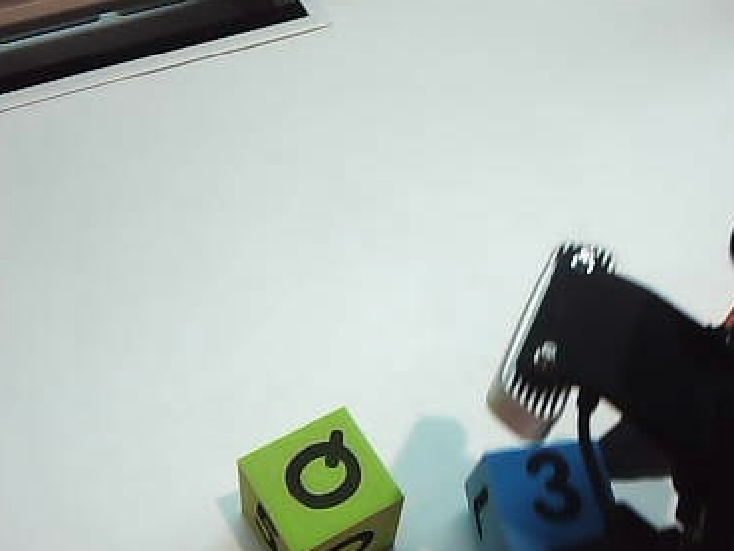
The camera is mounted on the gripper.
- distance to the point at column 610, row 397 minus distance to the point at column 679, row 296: -23.5cm
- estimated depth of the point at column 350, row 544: 37.1cm
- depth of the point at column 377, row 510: 36.2cm
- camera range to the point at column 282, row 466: 37.1cm
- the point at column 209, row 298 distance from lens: 48.6cm
